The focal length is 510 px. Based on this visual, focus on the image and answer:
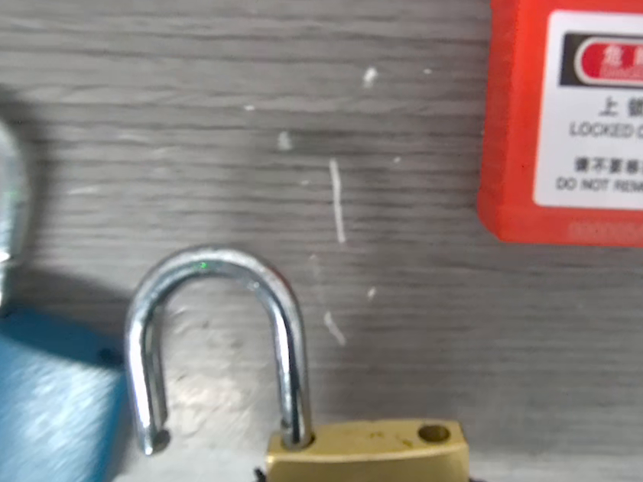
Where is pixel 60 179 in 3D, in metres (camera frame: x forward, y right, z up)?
(0.112, -0.053, 0.012)

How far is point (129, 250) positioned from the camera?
0.114 meters

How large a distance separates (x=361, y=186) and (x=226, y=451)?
6.5cm

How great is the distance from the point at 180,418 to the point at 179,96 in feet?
0.220

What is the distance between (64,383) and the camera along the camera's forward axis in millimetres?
106

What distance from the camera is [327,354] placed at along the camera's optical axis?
0.116 metres

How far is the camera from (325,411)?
11.9 centimetres

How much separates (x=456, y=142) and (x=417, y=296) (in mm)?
32

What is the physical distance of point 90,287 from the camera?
117 millimetres

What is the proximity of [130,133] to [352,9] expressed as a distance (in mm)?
51

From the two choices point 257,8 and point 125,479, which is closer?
point 257,8

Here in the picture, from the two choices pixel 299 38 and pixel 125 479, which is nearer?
pixel 299 38

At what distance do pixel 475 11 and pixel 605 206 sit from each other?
4.4 centimetres

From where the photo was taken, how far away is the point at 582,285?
0.108 metres

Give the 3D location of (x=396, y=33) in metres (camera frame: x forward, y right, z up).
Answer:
(0.101, 0.015, 0.039)

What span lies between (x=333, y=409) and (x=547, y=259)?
57 mm

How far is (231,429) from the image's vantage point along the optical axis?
122 mm

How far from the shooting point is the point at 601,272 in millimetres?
108

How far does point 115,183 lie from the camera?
11.1 cm

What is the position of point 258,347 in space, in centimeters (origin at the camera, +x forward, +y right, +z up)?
(11.7, -1.3, -2.2)
